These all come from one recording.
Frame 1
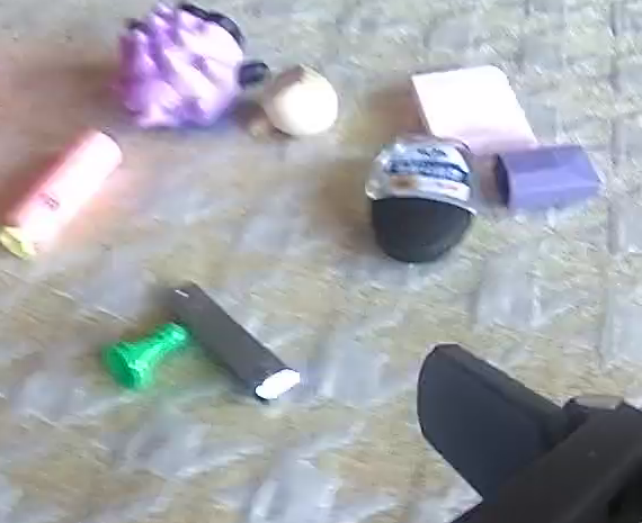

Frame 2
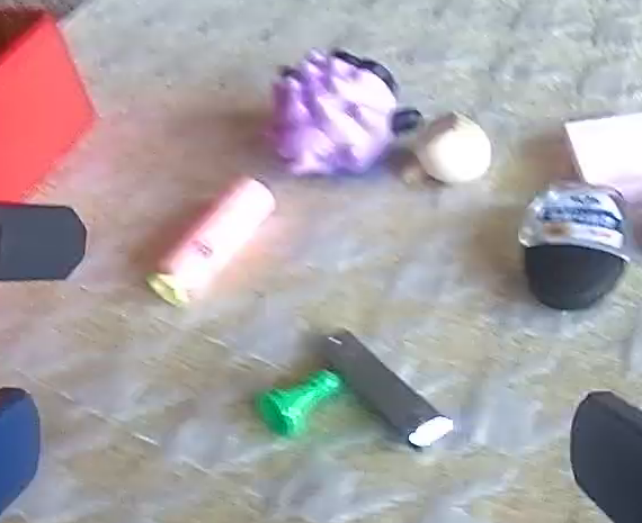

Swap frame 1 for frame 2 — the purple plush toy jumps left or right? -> Right.
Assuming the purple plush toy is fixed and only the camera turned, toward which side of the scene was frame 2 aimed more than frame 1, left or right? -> Left.
